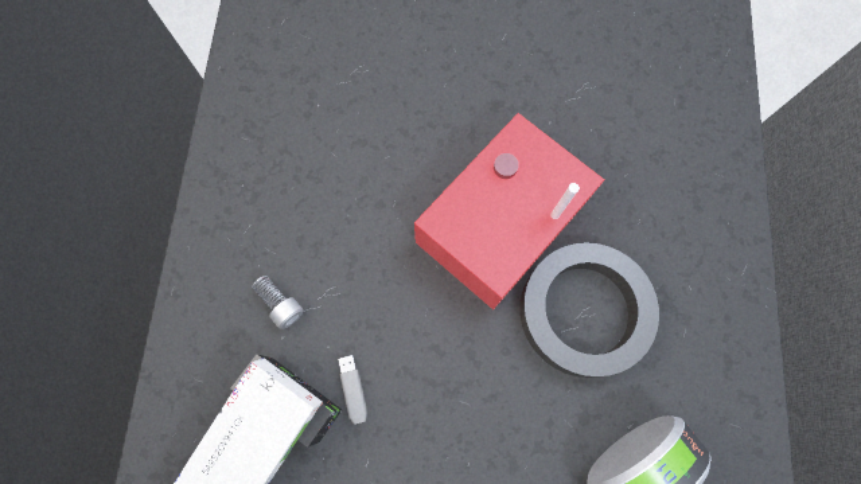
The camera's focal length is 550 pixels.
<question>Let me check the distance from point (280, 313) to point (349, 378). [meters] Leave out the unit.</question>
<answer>0.08</answer>
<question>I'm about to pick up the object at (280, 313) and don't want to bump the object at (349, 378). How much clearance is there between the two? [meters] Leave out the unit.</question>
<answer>0.05</answer>
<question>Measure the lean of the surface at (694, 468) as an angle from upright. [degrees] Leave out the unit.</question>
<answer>65</answer>
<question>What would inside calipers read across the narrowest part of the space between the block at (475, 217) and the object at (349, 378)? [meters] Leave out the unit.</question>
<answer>0.11</answer>
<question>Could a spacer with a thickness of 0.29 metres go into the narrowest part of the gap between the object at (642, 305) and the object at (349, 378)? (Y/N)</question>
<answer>N.</answer>
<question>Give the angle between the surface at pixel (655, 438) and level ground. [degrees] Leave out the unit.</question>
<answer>89</answer>
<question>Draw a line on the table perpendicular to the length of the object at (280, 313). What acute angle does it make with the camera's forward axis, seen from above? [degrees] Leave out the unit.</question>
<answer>48</answer>
